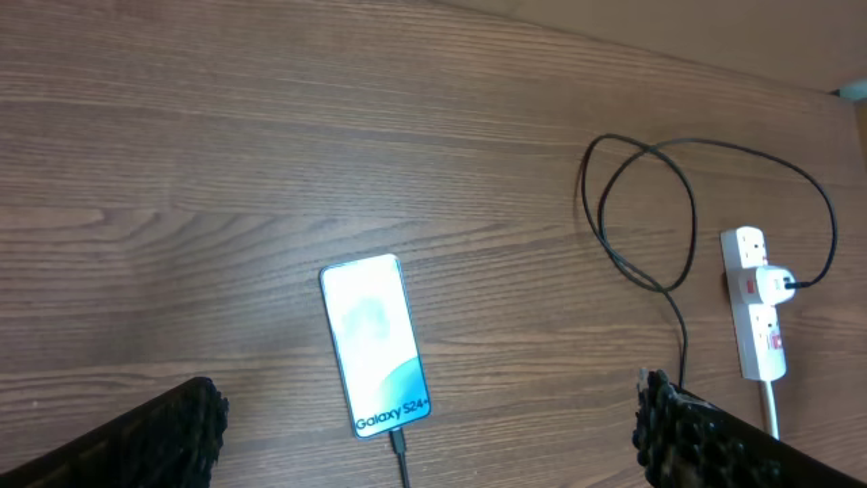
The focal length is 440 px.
How much does the phone at (362, 283) measure along its longest side? A rough figure will do. That's around 157 mm.
What's the range from the camera to the phone at (362, 283)? A rough figure will do. 412 mm or so.
Does the phone at (362, 283) have a width larger than 31 mm? Yep.
